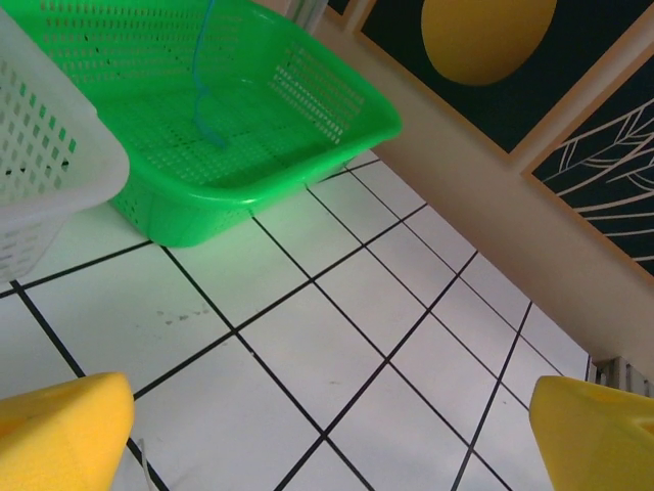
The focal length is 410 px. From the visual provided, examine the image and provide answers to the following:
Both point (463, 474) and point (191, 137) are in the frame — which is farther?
point (191, 137)

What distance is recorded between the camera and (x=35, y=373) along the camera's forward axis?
0.228 metres

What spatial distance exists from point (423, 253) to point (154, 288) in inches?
12.92

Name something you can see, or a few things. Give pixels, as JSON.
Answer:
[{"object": "green basket", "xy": [337, 143]}, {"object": "thin blue cable", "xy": [201, 92]}]

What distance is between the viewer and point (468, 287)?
50.7 cm

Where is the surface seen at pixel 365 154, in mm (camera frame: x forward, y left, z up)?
(609, -61, 140)

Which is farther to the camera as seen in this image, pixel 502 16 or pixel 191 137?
pixel 502 16

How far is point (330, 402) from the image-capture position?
307 mm

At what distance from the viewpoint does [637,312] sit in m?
0.554

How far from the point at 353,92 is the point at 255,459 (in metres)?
0.436

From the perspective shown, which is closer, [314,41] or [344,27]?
[314,41]

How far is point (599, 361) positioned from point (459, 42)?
0.514 m

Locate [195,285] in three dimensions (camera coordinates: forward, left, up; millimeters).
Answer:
(317, 102, -30)

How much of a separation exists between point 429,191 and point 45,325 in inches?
22.16

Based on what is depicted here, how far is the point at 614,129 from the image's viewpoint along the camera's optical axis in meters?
0.507

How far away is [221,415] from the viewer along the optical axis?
0.262 metres

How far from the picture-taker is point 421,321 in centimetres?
42.0

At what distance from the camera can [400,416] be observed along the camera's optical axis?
0.329 metres
